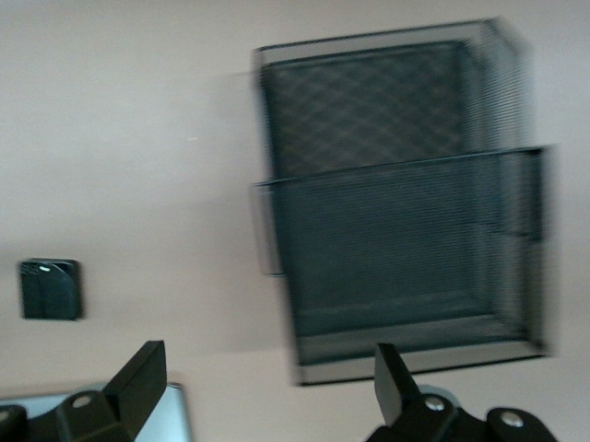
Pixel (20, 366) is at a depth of 50 cm.
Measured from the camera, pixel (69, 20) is 42 cm away.
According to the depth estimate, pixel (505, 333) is 37 cm from the camera.
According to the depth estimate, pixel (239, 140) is 45 cm from the camera.
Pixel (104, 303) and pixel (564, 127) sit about 64 cm from each other.
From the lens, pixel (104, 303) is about 48 cm away.
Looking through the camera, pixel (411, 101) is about 44 cm away.
